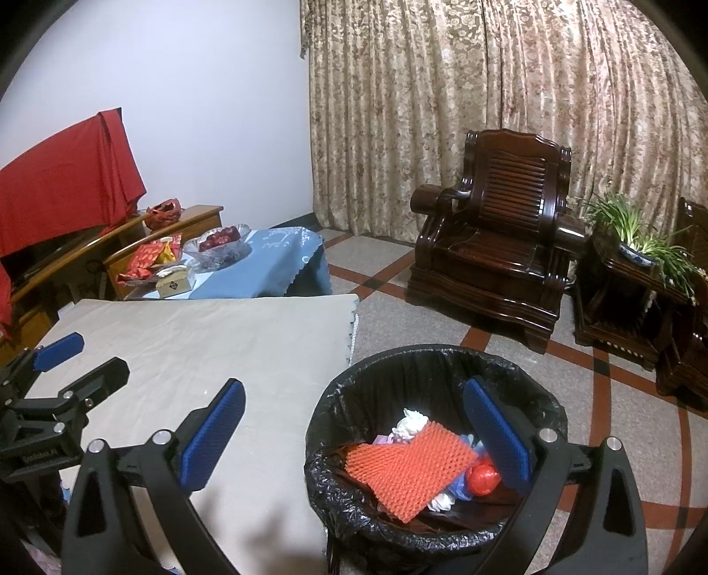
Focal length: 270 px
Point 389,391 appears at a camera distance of 0.4 meters.
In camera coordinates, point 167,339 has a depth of 0.5 meters.
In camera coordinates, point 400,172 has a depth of 2.0 meters.
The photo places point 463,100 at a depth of 1.4 meters.
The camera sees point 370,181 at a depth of 2.2 meters.
